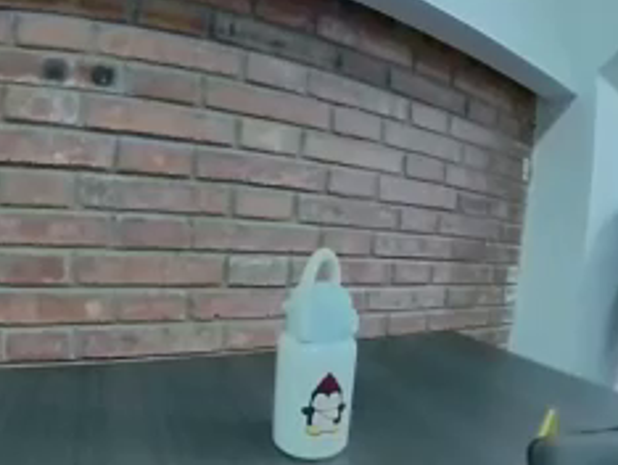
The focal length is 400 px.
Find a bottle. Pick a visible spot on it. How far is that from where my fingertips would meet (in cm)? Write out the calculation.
Where the fingertips would meet: pixel (383, 460), depth ≈ 11.0 cm
Bottle: pixel (320, 321), depth ≈ 38.8 cm
Ahead = object depth − fingertip depth = 38.8 − 11.0 = 27.8 cm
Right of the fingertips ≈ -4.2 cm
Down from the fingertips ≈ -1.1 cm
Total distance = √(ahead² + right² + down²) = √(27.8² + (-4.2)² + (-1.1)²) = 28.1 cm
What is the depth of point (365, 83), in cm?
74.4
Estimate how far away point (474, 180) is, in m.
0.953
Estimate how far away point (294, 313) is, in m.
0.383
